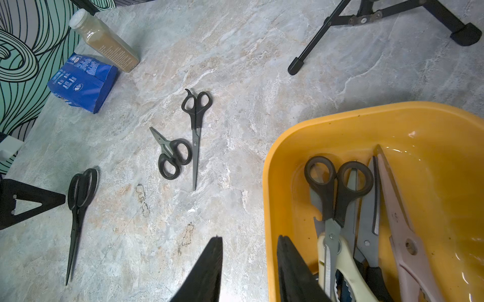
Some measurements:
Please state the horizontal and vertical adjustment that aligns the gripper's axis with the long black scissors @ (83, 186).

You'd move 30.3cm left and 10.9cm down.

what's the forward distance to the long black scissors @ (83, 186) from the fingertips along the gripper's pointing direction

It's 18.6cm.

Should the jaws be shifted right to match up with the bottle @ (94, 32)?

No

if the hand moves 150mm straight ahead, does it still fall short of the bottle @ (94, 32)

Yes

